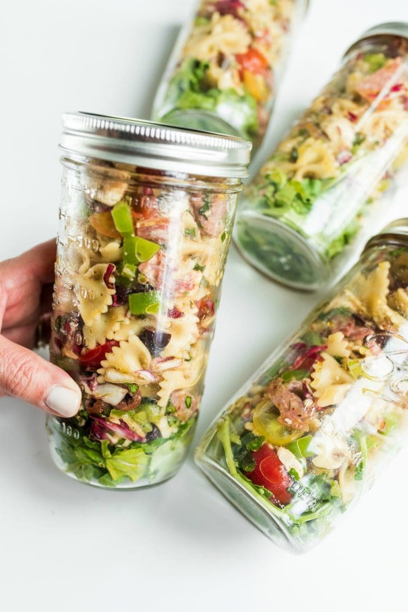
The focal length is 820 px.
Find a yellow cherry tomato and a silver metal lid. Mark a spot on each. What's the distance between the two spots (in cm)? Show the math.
Yellow cherry tomato: at (273, 425), depth ≈ 43.7 cm
Silver metal lid: at (155, 145), depth ≈ 37.7 cm
Difference in the image plane ≈ 15.0 cm
Depth difference = 43.7 - 37.7 = 6.0 cm
Straight-line distance = √(difference in the image plane² + depth difference²) = √(15.0² + 6.0²) = 16.2 cm
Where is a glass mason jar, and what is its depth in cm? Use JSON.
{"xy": [139, 290], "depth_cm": 39.7}
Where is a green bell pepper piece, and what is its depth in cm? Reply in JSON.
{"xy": [138, 249], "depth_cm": 38.9}
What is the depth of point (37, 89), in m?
0.58
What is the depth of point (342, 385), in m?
0.44
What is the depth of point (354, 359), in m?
0.44
